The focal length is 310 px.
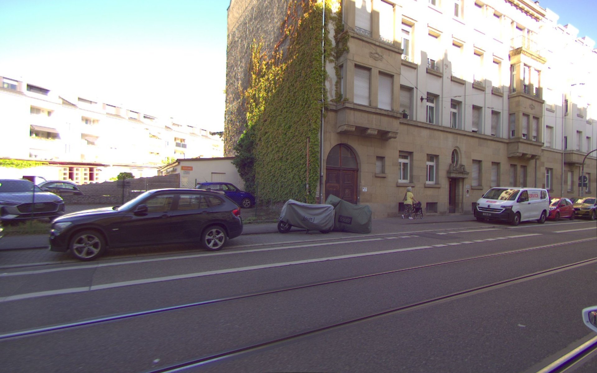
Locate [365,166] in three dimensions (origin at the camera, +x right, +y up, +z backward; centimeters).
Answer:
(339, 113, -1603)

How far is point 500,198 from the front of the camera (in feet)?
52.9

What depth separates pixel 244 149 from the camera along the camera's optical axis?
20786mm

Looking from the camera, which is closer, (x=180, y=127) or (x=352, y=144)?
(x=352, y=144)

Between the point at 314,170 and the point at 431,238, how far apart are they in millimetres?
5951

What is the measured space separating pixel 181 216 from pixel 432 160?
16356mm

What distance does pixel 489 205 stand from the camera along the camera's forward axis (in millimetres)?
16357

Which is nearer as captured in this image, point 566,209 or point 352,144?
point 352,144

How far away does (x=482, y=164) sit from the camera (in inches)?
852

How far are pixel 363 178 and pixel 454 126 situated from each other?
362 inches

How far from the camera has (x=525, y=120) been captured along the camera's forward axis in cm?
2336

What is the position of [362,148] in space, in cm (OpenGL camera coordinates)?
(319, 203, -1585)

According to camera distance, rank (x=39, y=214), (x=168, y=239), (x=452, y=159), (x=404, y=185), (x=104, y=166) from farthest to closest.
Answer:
(x=104, y=166), (x=452, y=159), (x=404, y=185), (x=39, y=214), (x=168, y=239)

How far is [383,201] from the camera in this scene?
1670 centimetres

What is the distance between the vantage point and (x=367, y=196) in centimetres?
1609

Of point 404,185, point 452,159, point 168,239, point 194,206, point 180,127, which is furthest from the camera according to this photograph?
point 180,127

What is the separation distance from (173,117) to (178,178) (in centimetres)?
5455

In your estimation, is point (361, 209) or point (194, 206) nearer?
point (194, 206)

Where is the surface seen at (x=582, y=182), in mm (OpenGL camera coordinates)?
(29035, 649, -31509)

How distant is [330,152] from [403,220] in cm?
584

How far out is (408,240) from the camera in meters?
9.65

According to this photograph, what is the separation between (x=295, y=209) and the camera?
10.7m

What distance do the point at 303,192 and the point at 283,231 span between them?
12.8 feet
